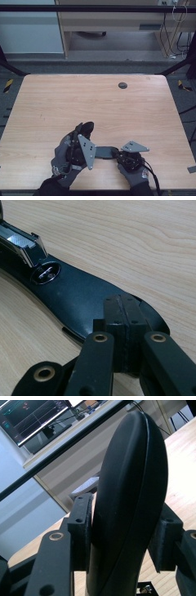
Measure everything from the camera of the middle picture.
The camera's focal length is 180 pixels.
[request] real length of the round metal anvil at [45, 273]?
[reply] Estimated 2.7 centimeters.
